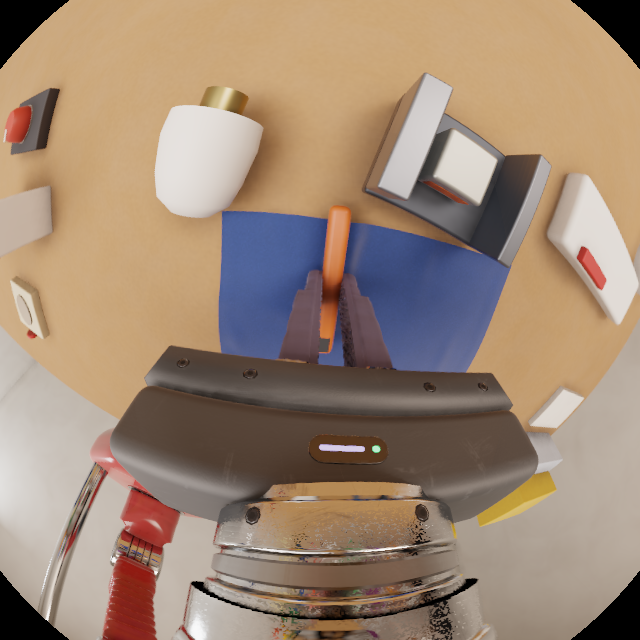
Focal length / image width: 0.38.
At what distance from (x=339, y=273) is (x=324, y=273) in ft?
0.04

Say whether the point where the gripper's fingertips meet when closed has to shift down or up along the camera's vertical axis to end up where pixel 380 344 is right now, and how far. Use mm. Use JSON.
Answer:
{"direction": "down", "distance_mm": 41}

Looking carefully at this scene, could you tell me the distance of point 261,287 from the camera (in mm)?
219

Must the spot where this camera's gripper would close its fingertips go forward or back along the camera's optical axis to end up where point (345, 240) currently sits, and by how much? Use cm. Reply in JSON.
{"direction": "back", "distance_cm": 3.4}

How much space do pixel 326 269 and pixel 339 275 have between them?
11mm

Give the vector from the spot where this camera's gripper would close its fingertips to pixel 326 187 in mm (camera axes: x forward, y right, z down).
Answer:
(-32, -4, -75)

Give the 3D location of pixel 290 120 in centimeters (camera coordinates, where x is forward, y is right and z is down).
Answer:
(14.6, -2.3, -15.6)

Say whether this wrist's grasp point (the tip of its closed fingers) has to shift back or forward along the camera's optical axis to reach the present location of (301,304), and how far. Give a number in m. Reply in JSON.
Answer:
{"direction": "back", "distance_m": 0.065}

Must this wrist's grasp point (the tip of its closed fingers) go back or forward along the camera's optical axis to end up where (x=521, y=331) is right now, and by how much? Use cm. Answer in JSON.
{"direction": "forward", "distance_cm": 2.7}

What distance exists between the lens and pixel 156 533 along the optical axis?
13.06 inches

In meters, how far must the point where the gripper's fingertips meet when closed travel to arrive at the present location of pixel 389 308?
0.06

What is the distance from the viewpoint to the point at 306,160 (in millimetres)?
163

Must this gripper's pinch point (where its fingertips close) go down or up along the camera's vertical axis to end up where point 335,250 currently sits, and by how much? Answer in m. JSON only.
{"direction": "up", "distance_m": 0.022}

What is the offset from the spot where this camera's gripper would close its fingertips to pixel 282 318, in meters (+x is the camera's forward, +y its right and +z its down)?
(0.028, -0.045, 0.028)

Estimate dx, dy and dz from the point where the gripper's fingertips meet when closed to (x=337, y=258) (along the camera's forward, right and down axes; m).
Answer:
(-0.028, 0.004, -0.016)

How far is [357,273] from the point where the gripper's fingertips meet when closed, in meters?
0.03

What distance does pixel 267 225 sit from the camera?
19.0 centimetres

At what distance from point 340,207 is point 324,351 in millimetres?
124

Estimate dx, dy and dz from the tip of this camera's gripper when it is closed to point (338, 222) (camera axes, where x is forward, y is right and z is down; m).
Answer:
(-0.041, 0.004, -0.040)

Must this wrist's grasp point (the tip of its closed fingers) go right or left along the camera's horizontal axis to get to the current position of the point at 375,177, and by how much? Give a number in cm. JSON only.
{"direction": "right", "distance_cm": 2.4}
